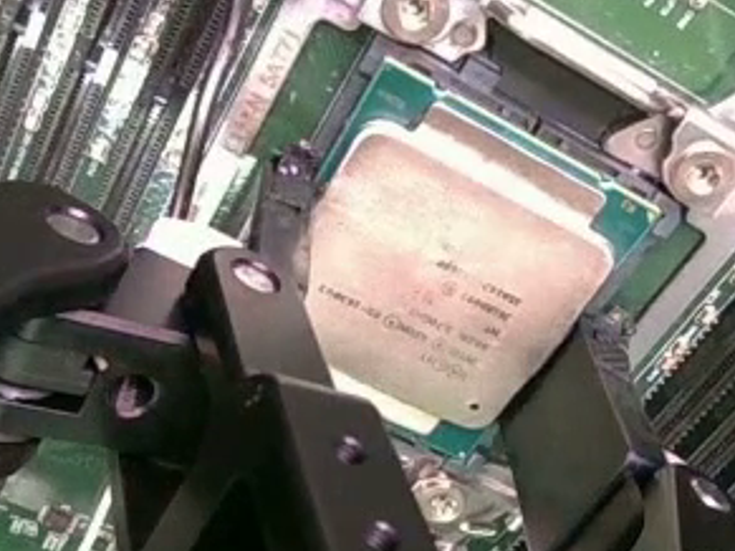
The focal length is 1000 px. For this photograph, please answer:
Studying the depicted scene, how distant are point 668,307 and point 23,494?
0.117 meters

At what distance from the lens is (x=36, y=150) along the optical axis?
144mm

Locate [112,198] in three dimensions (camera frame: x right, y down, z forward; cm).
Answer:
(-3.8, -1.1, 14.8)

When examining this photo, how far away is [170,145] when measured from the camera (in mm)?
144

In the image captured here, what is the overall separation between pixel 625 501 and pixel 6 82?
10.0cm

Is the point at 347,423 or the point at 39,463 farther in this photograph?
the point at 39,463

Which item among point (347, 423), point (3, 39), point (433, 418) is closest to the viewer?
point (347, 423)

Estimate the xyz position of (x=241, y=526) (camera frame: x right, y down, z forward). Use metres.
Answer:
(-0.012, 0.023, 0.092)

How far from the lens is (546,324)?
0.151 metres

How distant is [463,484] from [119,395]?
0.258 ft

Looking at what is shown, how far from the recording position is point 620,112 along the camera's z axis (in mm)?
142

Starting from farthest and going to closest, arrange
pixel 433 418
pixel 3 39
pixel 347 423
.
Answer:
pixel 433 418
pixel 3 39
pixel 347 423

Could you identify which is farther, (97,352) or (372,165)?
(372,165)

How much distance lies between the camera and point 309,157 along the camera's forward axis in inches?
5.73

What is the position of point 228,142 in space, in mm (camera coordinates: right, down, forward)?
(-20, -19, 144)

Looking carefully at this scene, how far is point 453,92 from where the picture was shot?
0.450 feet

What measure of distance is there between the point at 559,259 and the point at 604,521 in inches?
1.52

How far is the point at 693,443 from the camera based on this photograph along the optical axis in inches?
6.61

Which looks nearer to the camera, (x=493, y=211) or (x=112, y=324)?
(x=112, y=324)

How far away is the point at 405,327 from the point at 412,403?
14mm

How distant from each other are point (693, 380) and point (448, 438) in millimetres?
41

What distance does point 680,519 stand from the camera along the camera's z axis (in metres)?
0.113

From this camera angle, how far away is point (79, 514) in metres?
0.182
